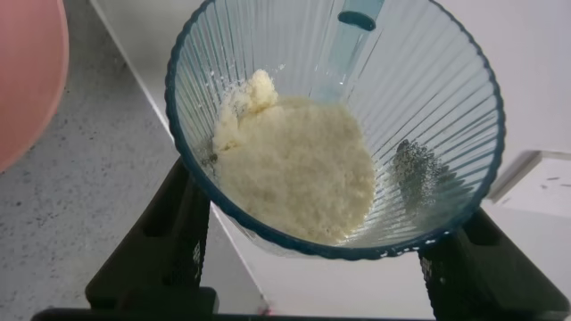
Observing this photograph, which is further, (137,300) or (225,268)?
(225,268)

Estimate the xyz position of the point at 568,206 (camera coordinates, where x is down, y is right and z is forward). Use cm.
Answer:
(4.2, 27.7, 27.8)

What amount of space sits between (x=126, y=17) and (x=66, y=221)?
182mm

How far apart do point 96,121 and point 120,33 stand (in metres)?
0.08

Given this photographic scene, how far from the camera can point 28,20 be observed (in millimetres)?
141

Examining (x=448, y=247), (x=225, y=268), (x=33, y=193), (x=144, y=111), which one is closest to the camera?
(x=448, y=247)

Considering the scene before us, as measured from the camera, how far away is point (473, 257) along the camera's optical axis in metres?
0.07

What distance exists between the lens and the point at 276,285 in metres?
0.86

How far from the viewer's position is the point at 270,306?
3.703 ft

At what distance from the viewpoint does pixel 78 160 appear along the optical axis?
245 mm

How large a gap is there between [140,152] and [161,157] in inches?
1.59

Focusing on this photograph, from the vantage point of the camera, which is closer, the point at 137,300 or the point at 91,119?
the point at 137,300

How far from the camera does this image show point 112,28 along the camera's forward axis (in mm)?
258

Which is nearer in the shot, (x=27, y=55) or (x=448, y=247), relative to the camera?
(x=448, y=247)

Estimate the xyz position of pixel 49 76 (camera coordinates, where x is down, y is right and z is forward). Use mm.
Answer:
(-44, -118, 145)

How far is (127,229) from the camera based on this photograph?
0.32 metres

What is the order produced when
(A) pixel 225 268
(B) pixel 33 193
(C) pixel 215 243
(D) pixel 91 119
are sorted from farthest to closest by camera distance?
(A) pixel 225 268 > (C) pixel 215 243 > (D) pixel 91 119 > (B) pixel 33 193

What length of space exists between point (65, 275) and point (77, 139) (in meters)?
0.12

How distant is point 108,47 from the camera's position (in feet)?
0.85

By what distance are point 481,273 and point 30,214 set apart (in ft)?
0.91

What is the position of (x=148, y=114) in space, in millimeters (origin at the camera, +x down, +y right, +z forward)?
(-55, -152, 325)

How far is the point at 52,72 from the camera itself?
14.5cm

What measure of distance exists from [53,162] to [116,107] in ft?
0.26
